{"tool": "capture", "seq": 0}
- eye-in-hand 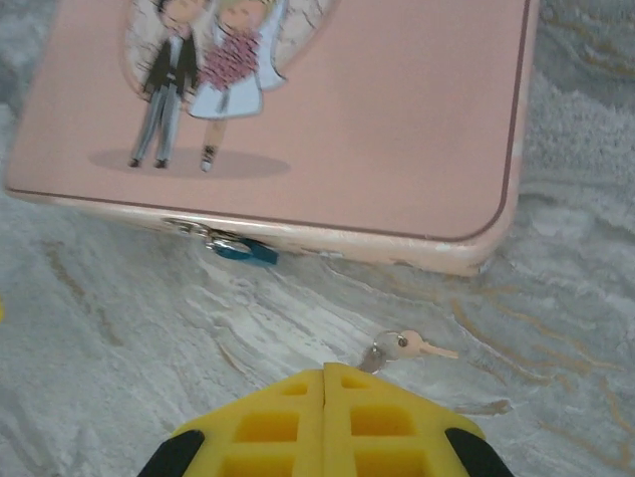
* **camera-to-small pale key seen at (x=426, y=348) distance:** 188 millimeters
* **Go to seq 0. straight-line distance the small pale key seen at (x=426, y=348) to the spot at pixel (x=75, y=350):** 239 millimeters
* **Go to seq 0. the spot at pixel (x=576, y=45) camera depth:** 193 millimeters
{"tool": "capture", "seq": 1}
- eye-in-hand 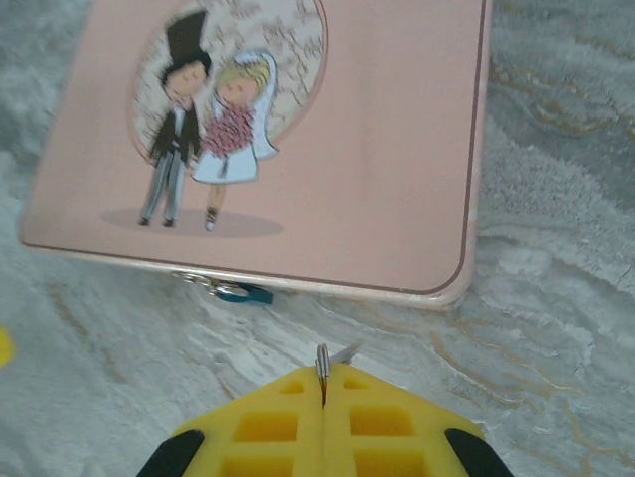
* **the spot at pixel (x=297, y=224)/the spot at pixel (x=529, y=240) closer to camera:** The spot at pixel (x=297, y=224)
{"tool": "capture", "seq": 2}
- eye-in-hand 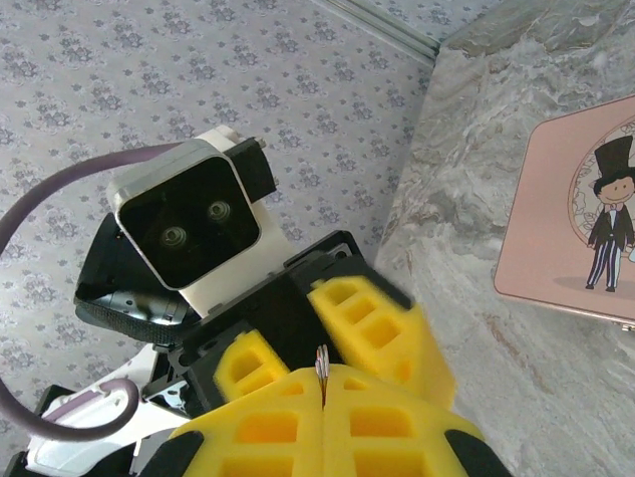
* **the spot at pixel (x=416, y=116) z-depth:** 859 millimeters
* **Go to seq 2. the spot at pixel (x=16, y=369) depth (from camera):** 650 millimeters
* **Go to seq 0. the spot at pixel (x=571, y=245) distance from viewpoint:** 175 millimeters
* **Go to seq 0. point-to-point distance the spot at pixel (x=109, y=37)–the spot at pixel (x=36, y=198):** 88 millimeters
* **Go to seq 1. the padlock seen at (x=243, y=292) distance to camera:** 210 millimeters
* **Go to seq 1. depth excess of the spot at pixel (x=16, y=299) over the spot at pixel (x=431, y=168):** 189 millimeters
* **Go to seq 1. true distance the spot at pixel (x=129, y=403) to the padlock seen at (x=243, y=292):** 136 millimeters
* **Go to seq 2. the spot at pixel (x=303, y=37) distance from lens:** 765 millimeters
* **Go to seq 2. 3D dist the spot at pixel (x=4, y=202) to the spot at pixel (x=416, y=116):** 788 millimeters
